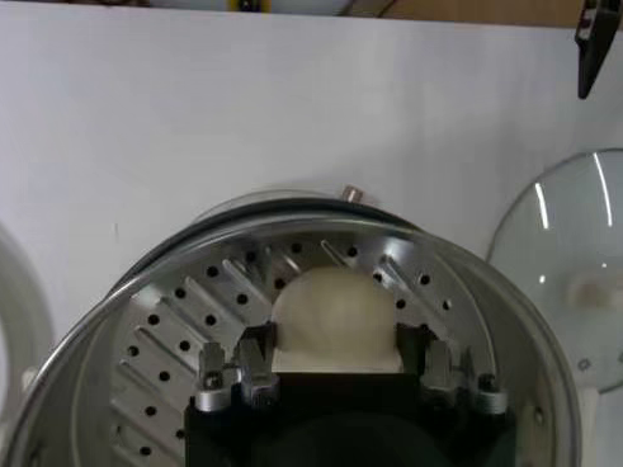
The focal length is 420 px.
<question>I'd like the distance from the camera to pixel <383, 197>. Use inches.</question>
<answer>About 15.7 in</answer>
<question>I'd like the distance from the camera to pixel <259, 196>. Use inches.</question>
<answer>About 14.8 in</answer>
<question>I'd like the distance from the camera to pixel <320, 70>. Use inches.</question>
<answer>About 14.6 in</answer>
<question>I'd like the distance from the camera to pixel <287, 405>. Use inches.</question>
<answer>About 5.8 in</answer>
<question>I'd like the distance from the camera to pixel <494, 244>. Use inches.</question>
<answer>About 16.9 in</answer>
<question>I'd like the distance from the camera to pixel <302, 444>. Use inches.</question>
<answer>About 5.0 in</answer>
